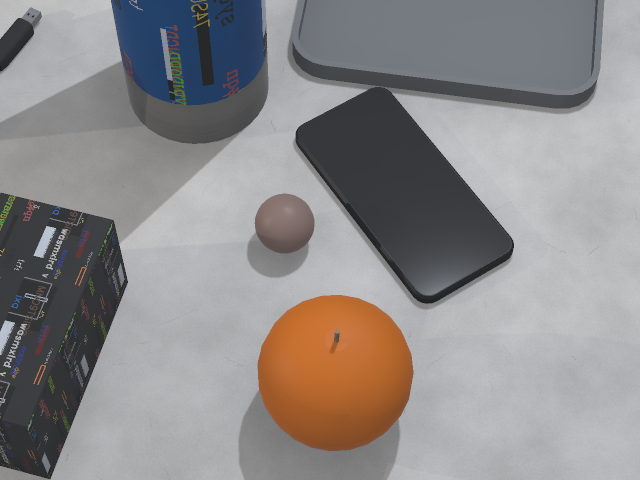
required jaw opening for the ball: 3 centimeters
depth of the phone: 82 centimeters
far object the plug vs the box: the plug
